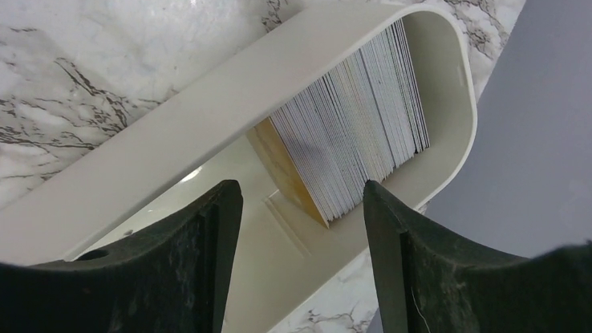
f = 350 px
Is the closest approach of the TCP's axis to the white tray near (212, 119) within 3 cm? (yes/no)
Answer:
no
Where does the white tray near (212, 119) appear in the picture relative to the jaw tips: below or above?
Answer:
above
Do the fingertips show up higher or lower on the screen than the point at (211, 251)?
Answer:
higher
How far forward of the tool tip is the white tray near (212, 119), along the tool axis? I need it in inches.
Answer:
0.6 in
